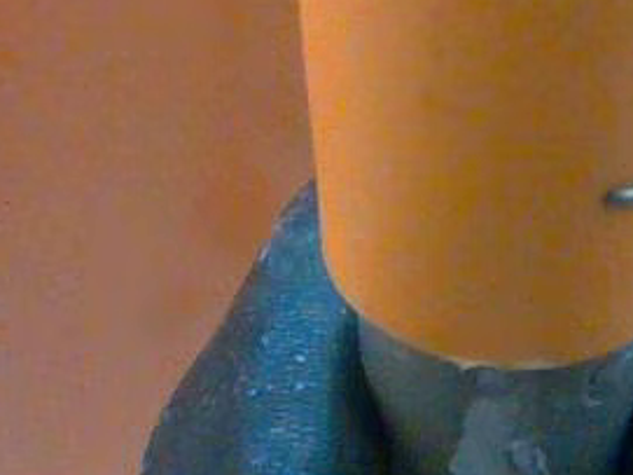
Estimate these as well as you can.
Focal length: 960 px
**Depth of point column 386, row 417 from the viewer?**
Maybe 2.7 in.

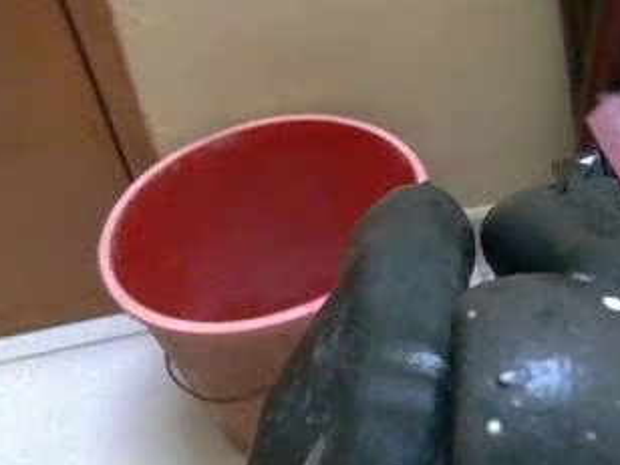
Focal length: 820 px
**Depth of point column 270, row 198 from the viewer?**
Maybe 35.7 in.

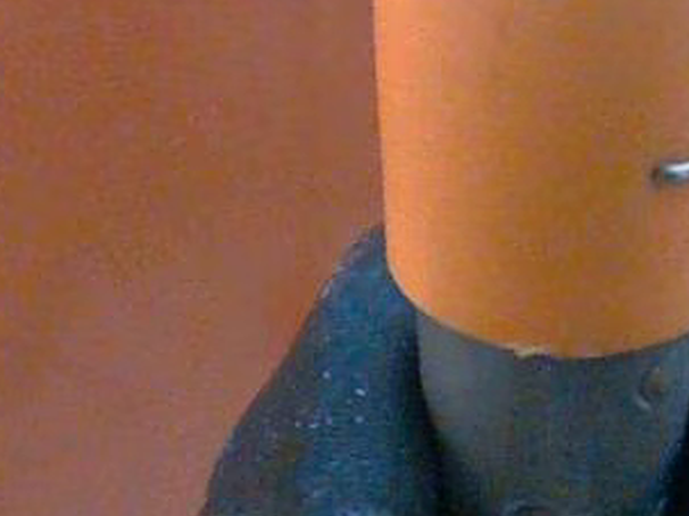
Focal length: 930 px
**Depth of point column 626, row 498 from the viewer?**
Maybe 2.6 in.

